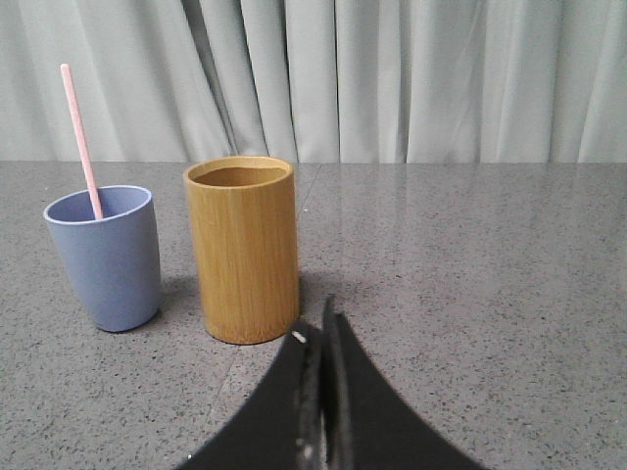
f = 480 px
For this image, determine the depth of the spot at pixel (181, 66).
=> The spot at pixel (181, 66) lies at roughly 0.785 m from the camera.
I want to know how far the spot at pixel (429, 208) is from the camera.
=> The distance from the camera to the spot at pixel (429, 208) is 0.612 m.
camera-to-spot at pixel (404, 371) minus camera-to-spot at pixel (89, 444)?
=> Taking the spot at pixel (89, 444) as the reference, the spot at pixel (404, 371) is farther away by 0.045 m.
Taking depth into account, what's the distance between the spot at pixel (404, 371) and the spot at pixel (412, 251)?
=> Taking depth into account, the spot at pixel (404, 371) and the spot at pixel (412, 251) are 0.185 m apart.
